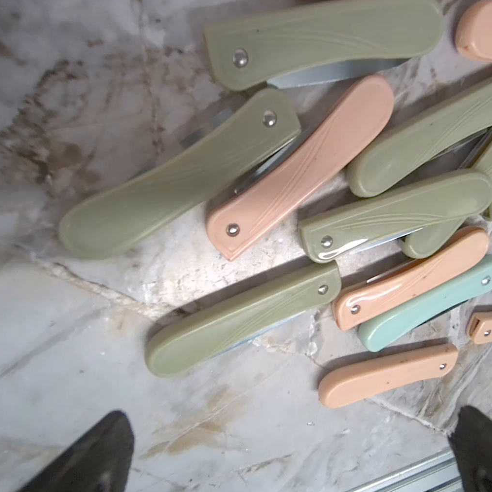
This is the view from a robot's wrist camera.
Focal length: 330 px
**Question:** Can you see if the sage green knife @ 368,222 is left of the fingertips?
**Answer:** no

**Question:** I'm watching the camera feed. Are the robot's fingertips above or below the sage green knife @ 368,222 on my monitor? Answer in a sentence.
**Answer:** The robot's fingertips appear below the sage green knife @ 368,222 in the image.

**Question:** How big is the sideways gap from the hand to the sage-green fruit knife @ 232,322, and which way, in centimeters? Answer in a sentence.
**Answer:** Measured sideways from the fingers, the position of the sage-green fruit knife @ 232,322 is 2.8 centimeters to the left.

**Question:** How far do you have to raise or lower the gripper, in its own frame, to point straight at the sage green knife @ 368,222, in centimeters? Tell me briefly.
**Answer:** It's 2.5 centimeters up.

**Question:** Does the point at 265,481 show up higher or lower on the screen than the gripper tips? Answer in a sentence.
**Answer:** The point at 265,481 is lower in the photo.

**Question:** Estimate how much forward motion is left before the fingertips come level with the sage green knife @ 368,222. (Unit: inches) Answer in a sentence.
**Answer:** The approach depth from the fingertips to the sage green knife @ 368,222 is about 3.1 inches.

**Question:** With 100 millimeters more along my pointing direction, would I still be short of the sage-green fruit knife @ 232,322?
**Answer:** no

